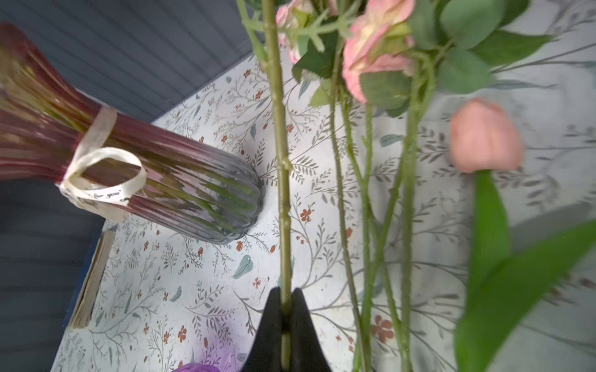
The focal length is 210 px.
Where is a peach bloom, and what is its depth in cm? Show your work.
Pixel: (487, 146)
Edge pixels: (483, 100), (488, 169)
Apparent size = √((488 − 483)² + (169 − 100)²) = 69 px
True size ≈ 4.1 cm
Depth = focal length × true size / apparent size = 210 × 4.1 / 69 = 12.5 cm
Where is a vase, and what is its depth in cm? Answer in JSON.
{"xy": [199, 195], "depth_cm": 19.7}
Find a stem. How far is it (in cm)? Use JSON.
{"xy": [365, 350], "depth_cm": 15.0}
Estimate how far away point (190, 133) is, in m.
0.444
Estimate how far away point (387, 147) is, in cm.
19.2
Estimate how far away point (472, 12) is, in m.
0.150
